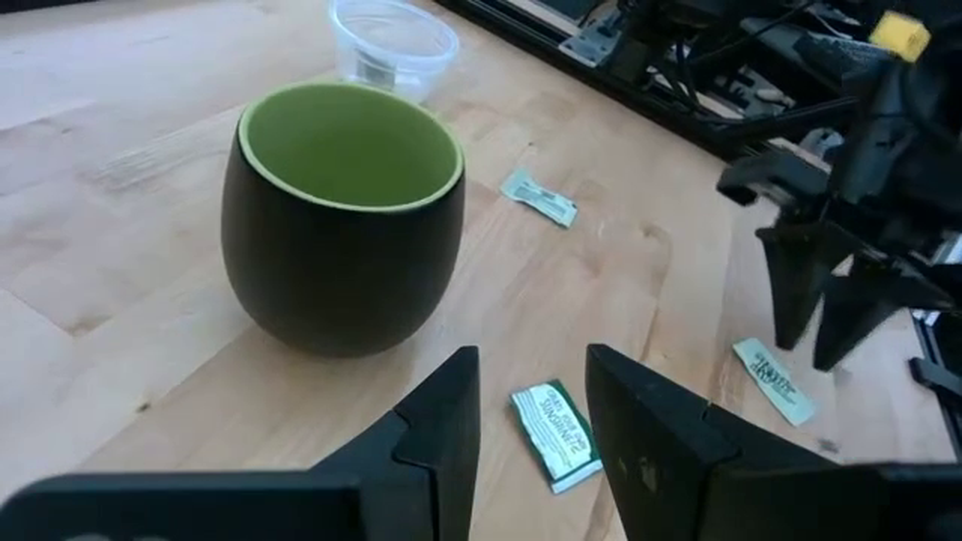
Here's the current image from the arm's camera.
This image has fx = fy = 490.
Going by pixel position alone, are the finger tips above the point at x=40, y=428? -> Yes.
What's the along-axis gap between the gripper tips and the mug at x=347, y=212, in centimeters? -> Approx. 6.5 centimeters.
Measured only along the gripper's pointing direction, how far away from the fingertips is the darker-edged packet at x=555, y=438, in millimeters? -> Approx. 108 millimeters.
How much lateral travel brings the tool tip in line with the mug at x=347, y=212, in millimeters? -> 57 millimeters to the left.
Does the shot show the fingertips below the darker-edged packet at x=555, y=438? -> No.
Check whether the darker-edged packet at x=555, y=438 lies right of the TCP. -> Yes.
